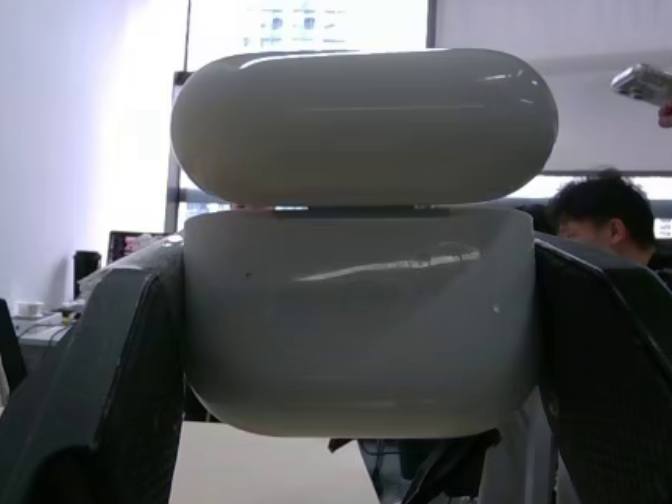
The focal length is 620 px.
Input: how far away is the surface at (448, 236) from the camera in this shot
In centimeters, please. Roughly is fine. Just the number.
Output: 9
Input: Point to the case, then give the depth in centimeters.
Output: (362, 291), 9 centimeters
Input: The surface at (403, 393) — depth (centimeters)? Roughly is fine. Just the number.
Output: 9
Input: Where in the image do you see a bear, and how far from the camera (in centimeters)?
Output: Bear not visible.
